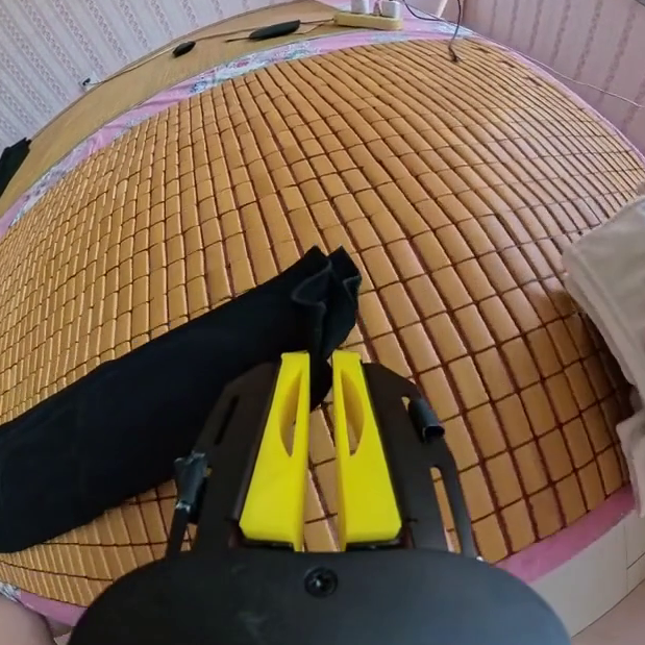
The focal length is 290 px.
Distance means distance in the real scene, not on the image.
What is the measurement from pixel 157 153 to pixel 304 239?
0.37m

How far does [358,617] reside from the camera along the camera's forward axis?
33 millimetres

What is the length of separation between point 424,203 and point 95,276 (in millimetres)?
427

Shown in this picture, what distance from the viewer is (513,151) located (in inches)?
12.09

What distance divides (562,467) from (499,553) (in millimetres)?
86

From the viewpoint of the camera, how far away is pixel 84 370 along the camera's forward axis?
0.28 metres

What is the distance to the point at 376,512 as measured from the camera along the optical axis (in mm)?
58

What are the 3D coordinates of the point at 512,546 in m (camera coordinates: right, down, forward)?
(0.149, 0.168, 0.154)

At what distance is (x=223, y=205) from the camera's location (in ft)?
1.09

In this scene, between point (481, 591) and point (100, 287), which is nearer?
point (481, 591)

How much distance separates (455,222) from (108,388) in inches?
14.95

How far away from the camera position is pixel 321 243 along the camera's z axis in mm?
282

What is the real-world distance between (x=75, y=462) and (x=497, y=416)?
401mm

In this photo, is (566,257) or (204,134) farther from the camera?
(204,134)

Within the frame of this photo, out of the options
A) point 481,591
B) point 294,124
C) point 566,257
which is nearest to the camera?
point 481,591

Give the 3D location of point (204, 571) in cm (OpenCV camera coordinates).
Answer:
(-2.3, 4.6, 4.0)

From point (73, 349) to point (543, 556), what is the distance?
551 mm

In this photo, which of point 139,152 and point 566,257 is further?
point 139,152

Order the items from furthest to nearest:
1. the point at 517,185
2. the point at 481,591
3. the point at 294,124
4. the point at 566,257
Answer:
the point at 294,124, the point at 517,185, the point at 566,257, the point at 481,591

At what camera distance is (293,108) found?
399 millimetres

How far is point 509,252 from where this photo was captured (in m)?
0.25

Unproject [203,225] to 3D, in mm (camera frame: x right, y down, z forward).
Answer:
(-140, -117, 325)

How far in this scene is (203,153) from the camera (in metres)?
0.39
